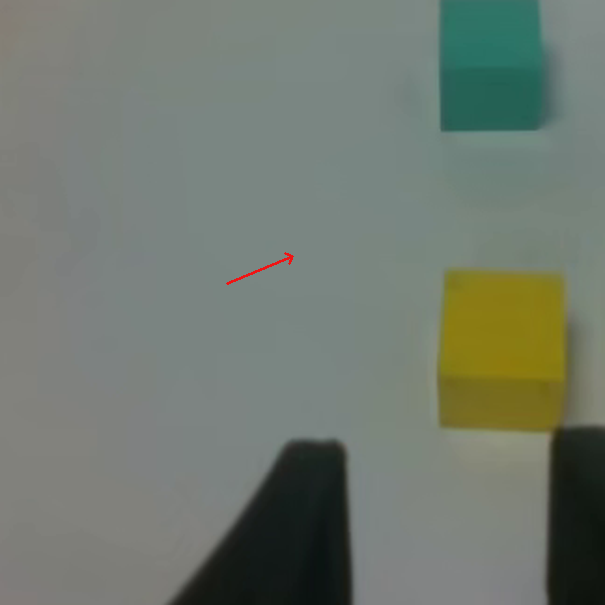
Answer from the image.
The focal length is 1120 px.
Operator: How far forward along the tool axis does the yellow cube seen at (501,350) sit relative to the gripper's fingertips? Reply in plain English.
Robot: Looks like 20.0 centimeters.
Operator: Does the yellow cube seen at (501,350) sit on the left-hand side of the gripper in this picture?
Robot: No
